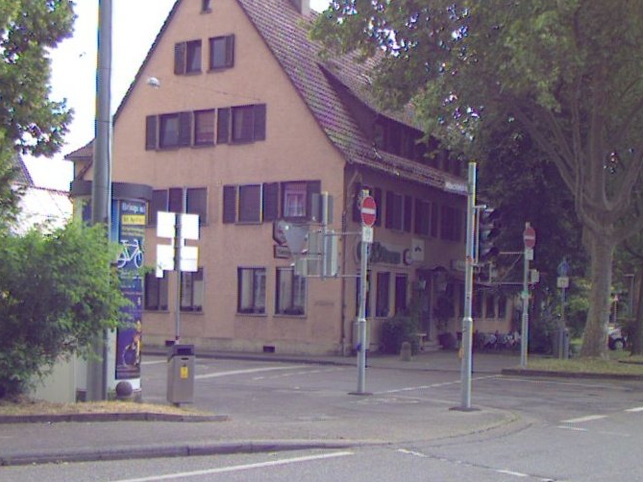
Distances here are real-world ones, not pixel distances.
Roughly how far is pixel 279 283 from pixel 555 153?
11.6 metres

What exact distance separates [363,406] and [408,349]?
16.8m

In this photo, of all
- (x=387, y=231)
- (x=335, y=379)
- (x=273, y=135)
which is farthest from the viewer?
(x=387, y=231)

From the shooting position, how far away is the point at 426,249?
130ft

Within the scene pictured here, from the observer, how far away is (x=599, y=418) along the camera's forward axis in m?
14.6

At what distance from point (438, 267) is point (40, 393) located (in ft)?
97.8

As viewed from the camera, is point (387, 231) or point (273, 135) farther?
point (387, 231)

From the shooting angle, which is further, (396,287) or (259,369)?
(396,287)

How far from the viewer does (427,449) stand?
10617 mm

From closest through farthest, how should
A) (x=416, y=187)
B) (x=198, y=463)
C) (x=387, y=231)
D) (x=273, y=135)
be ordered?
(x=198, y=463)
(x=273, y=135)
(x=387, y=231)
(x=416, y=187)

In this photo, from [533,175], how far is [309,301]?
10.6 meters

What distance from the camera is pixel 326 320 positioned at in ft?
107

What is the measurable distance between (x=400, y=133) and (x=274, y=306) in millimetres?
11364

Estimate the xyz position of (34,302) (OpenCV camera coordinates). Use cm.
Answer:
(-367, 75, 1177)

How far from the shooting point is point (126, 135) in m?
37.3

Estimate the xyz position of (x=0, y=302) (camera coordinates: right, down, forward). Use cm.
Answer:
(-437, 80, 1254)

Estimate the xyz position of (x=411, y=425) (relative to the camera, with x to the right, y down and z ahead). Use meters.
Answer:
(1.17, 2.34, 12.42)

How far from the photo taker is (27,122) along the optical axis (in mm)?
11446

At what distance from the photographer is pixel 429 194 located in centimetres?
3990

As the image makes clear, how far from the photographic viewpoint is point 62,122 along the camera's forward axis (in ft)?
38.5

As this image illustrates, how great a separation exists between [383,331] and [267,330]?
4.40 meters

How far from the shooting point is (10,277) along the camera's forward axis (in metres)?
11.8
